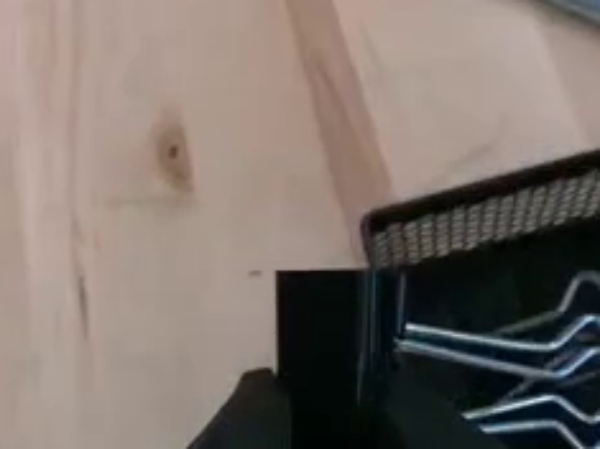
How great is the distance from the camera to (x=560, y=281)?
17.1cm

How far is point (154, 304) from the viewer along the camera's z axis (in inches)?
7.39

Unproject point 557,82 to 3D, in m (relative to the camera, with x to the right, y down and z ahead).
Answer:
(0.059, -0.032, 0.195)

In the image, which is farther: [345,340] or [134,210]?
[134,210]

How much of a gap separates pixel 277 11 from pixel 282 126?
1.34 inches

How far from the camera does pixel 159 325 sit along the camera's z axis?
0.609 feet

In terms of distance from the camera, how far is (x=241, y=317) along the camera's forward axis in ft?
0.601

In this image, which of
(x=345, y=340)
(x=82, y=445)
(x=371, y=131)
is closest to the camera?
(x=345, y=340)

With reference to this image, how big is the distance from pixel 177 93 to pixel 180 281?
2.00 inches

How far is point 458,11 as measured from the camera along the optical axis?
207 millimetres

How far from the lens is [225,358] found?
18.0cm

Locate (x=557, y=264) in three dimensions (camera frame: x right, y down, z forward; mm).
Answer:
(53, 8, 173)

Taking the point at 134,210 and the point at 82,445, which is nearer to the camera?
the point at 82,445

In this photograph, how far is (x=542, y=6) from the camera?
20.4 centimetres

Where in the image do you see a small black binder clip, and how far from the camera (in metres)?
(338, 406), 0.100 metres

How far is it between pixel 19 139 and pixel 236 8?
0.214 feet

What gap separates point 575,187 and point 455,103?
4.6 centimetres

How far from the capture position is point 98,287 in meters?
0.192
